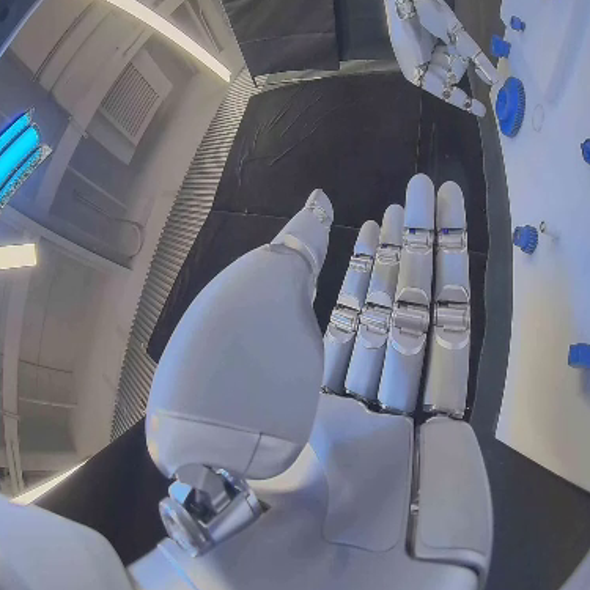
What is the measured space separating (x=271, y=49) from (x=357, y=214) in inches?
39.25

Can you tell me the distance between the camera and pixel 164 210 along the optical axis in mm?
1434

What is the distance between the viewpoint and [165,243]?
1.345 metres

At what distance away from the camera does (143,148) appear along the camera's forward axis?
1647 millimetres

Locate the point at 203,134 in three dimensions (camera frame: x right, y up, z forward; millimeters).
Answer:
(-748, 1019, 1445)

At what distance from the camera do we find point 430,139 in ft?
2.177

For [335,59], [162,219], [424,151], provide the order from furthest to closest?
[162,219] > [335,59] > [424,151]

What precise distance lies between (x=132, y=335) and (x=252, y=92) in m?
1.688

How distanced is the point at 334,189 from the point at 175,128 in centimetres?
178.6

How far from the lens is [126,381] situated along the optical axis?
1263mm

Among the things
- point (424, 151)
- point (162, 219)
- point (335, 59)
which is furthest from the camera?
point (162, 219)

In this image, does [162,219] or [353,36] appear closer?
[353,36]

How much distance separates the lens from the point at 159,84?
4.941 ft

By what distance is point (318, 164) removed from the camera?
87.5 centimetres

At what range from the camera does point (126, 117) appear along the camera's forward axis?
1365 millimetres

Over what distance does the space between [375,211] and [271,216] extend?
0.457m

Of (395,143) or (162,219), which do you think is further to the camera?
(162,219)

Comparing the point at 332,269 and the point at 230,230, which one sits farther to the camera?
the point at 230,230

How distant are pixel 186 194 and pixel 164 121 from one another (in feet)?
3.376

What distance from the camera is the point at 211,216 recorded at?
44.77 inches

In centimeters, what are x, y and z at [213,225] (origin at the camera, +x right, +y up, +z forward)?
(-45.6, 30.2, 111.6)

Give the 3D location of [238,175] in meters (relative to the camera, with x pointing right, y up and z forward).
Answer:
(-0.323, 0.535, 1.109)

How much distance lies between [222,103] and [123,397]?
2020 mm
